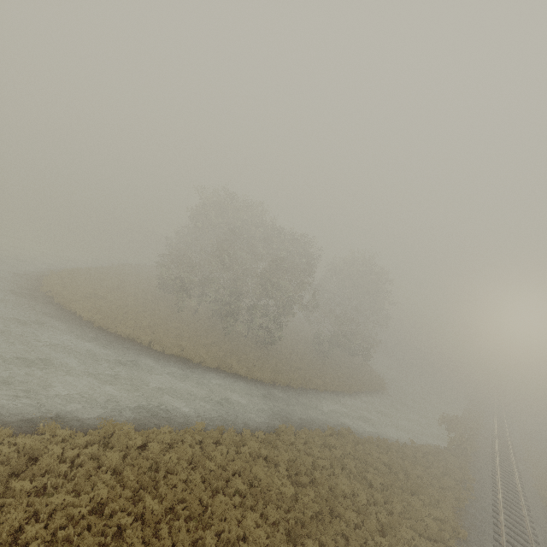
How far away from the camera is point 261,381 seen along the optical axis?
25.1 meters

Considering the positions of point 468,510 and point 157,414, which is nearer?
point 157,414

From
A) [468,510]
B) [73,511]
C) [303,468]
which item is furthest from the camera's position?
[468,510]

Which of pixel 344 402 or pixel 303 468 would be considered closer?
pixel 303 468

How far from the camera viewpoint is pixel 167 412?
15.9m

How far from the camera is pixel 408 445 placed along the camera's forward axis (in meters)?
24.0

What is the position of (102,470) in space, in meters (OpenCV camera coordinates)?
(-6.78, 7.79, 10.82)

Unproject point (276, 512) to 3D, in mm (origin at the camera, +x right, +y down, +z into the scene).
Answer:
(129, 10324, 11820)

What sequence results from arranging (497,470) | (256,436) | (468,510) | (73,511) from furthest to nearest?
1. (497,470)
2. (468,510)
3. (256,436)
4. (73,511)

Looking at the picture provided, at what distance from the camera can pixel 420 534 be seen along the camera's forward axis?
579 inches

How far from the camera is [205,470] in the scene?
12695 mm

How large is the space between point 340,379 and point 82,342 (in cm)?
2848

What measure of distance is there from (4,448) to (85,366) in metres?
7.79

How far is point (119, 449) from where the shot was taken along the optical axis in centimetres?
1182

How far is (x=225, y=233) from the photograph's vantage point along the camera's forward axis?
104 ft

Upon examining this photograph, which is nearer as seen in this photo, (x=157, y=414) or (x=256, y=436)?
(x=157, y=414)

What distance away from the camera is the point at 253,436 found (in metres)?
16.9

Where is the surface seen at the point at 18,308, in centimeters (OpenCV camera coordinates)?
(-1834, 255, 1966)

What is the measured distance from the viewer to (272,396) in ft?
76.6

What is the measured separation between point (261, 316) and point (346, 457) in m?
15.7
